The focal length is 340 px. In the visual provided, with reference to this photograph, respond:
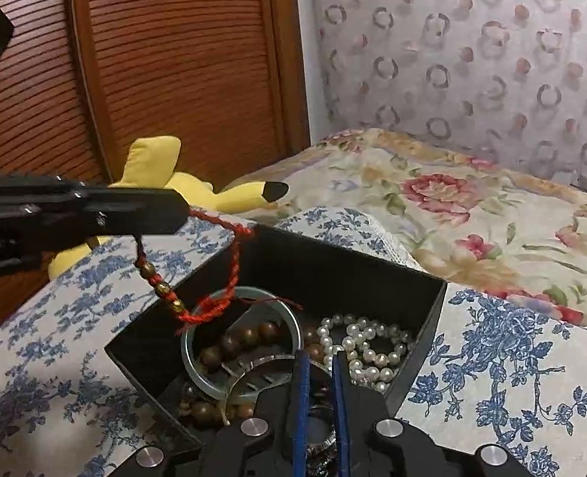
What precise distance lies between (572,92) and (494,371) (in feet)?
6.213

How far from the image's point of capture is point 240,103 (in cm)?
111.4

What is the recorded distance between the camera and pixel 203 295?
0.197 m

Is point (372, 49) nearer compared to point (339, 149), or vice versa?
point (339, 149)

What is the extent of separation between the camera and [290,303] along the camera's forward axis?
22.7 centimetres

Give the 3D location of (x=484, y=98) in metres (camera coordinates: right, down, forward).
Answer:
(1.038, -0.818, 1.546)

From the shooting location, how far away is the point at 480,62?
57.25 inches

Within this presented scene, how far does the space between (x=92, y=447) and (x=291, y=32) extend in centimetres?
200.2

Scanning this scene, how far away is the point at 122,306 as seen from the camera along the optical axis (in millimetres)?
265

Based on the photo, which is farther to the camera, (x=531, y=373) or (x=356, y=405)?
(x=531, y=373)

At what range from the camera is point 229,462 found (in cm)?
6.1

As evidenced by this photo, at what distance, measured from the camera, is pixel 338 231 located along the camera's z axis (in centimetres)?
69.2

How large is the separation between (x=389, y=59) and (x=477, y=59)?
525 millimetres

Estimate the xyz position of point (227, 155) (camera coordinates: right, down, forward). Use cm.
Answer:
(-23.0, -29.3, 113.5)

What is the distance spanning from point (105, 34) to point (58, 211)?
877 millimetres

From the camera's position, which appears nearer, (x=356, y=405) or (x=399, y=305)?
(x=356, y=405)

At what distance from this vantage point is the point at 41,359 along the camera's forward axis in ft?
0.721

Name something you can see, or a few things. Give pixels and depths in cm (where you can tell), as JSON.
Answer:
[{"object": "yellow plush toy", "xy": [190, 184], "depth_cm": 68.2}, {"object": "slatted wooden door", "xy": [157, 48], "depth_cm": 79.3}, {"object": "pale green bangle", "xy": [187, 356]}, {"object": "silver bangle", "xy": [261, 369]}, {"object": "red cord bracelet", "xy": [212, 288]}, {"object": "black open box", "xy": [348, 260], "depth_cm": 18.8}]
